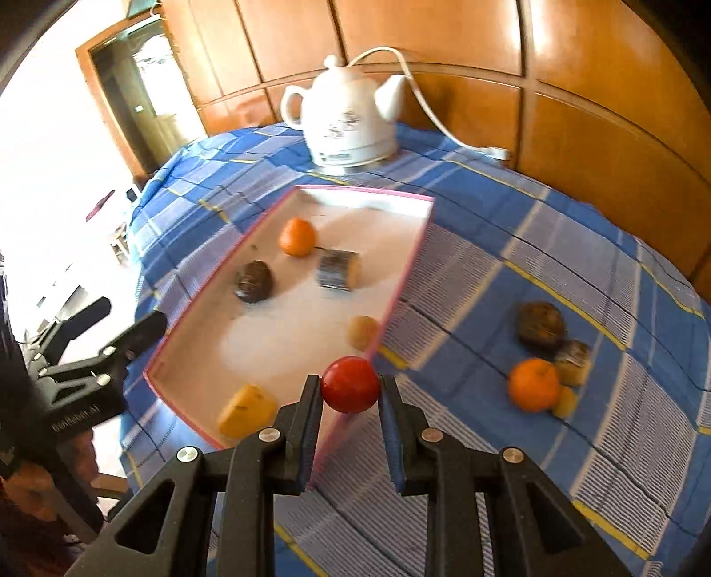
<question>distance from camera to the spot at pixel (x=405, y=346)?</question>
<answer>21.4 cm</answer>
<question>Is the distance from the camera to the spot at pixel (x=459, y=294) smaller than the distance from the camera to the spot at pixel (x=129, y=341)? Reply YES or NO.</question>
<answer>NO</answer>
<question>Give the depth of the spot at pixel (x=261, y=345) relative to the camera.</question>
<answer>23.3 cm</answer>
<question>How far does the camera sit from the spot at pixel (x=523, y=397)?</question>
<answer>15.3 cm</answer>
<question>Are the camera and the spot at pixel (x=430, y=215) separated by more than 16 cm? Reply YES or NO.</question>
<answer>YES</answer>
